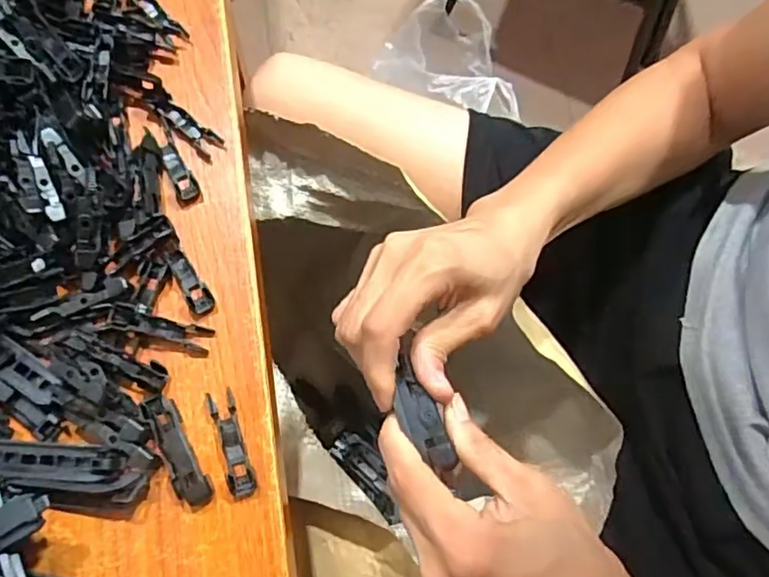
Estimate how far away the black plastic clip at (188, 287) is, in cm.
33.4
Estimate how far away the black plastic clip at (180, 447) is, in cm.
31.0
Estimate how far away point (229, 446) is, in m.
0.31
